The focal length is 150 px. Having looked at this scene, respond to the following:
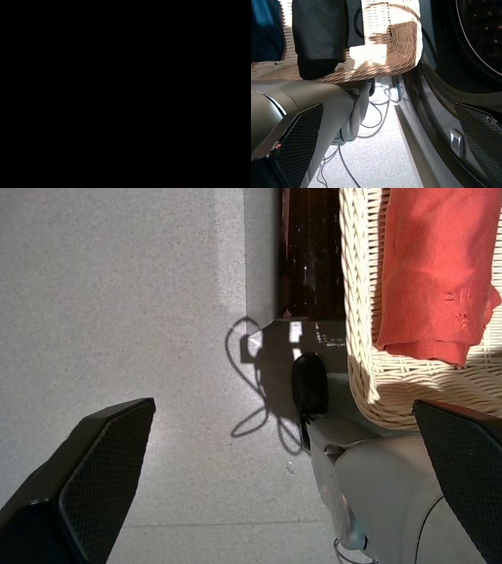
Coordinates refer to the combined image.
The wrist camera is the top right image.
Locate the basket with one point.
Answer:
(396, 47)

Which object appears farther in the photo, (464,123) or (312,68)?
(312,68)

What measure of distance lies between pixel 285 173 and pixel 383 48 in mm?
251

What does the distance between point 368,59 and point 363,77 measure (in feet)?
0.201

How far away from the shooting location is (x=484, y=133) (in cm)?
7.8

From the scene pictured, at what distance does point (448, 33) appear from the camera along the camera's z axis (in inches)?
9.12

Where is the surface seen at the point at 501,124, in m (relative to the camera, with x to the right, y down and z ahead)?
(0.057, 0.014, 0.069)

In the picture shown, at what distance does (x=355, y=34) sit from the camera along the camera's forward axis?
10.65 inches

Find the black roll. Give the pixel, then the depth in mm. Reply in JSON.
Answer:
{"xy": [319, 35], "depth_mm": 238}

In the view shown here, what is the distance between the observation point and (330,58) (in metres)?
0.246

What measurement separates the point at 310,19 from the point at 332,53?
0.057 metres

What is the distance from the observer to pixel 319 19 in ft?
0.766

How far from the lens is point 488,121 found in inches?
2.92

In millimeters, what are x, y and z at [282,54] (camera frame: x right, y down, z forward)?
(-159, -66, 260)

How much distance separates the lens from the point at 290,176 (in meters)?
0.066

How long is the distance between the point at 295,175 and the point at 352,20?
255 mm

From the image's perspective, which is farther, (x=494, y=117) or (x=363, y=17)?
(x=363, y=17)

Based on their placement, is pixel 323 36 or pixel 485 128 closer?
pixel 485 128

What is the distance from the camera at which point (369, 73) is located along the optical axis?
0.751 feet
